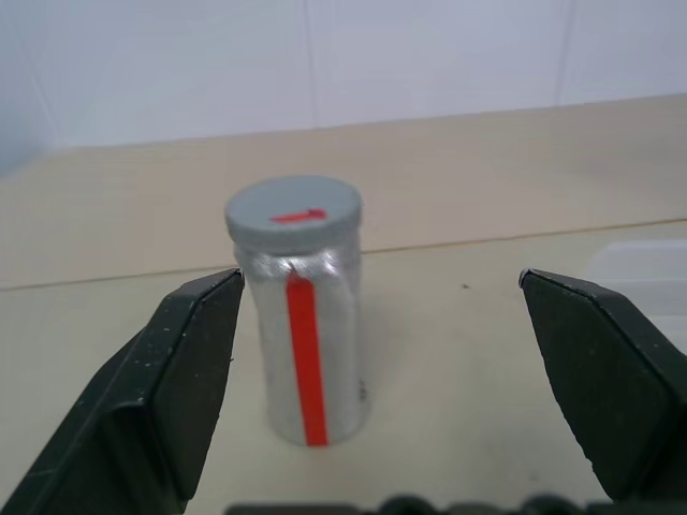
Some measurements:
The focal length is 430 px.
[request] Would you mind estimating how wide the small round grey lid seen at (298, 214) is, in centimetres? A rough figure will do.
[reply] roughly 5 centimetres
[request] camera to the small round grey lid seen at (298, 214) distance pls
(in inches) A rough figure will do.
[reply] roughly 6 inches
